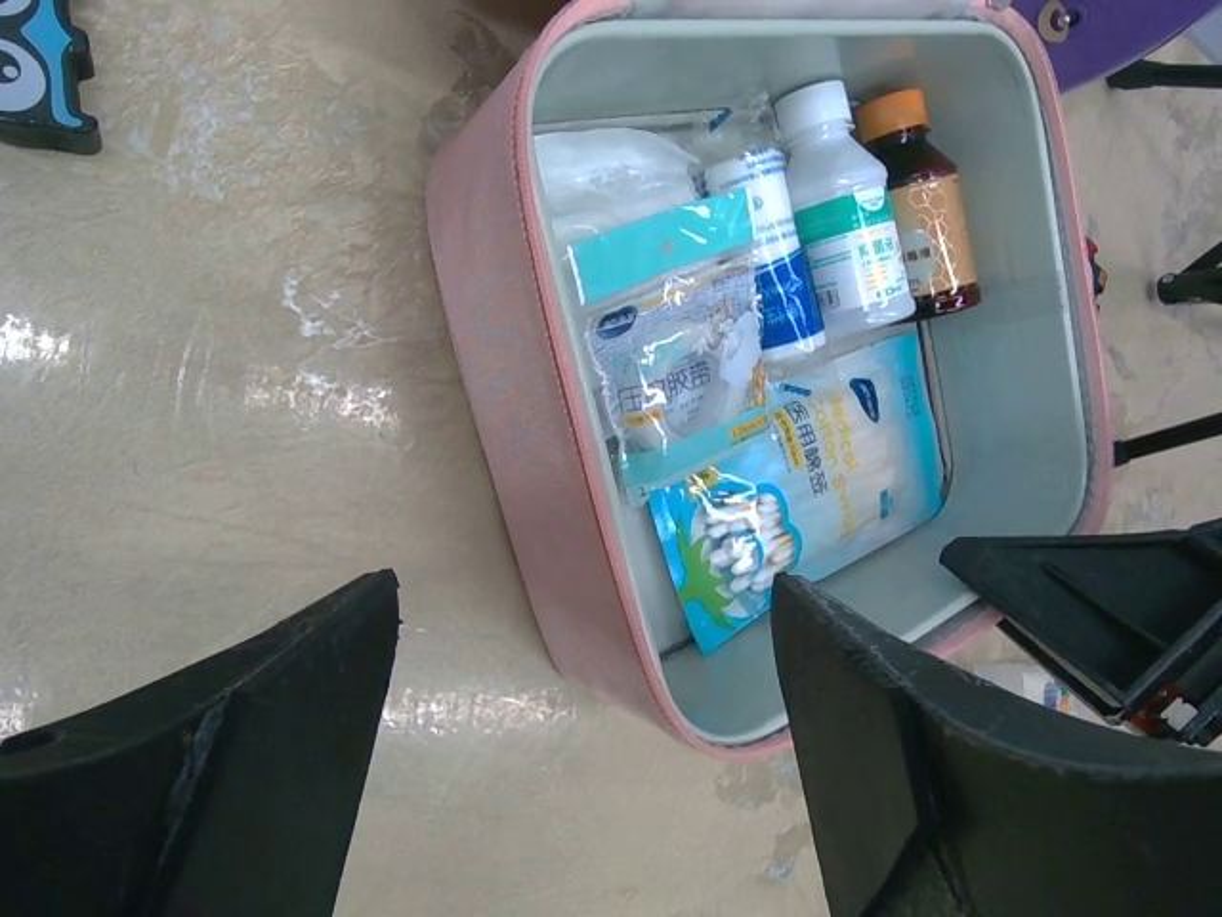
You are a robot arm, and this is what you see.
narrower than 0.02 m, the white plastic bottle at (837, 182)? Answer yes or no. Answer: No
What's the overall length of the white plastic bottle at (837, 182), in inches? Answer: Approx. 3.8 in
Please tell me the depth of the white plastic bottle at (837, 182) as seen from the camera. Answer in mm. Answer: Approx. 295 mm
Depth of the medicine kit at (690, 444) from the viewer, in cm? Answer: Approx. 27.2 cm
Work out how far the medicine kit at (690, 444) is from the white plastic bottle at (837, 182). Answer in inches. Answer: Approx. 4.8 in
